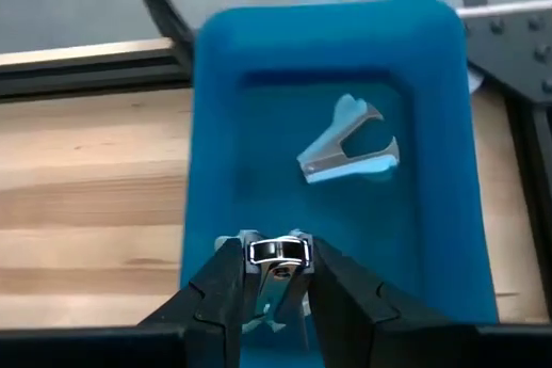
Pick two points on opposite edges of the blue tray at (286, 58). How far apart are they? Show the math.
Physical span ≈ 12.7 cm
Edges: (192, 144), (474, 162)
Span in the image = √((474 - 192)² + (162 - 144)²) = 283 px
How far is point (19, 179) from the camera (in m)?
0.247
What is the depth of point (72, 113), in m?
0.253
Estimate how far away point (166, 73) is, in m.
0.236
